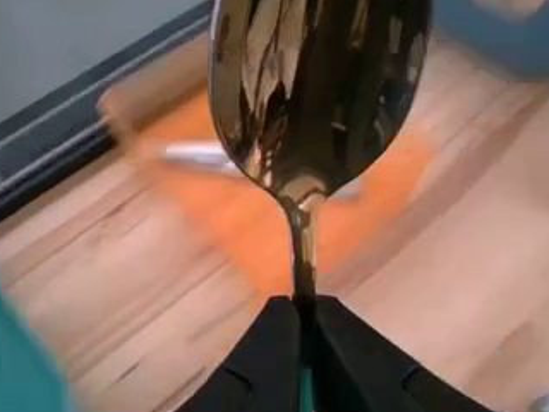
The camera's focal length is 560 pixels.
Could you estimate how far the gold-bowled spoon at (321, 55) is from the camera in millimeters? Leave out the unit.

99

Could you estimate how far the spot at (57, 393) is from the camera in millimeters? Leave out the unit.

420

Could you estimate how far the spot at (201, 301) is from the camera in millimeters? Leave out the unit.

468

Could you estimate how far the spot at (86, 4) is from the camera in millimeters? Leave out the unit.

2041

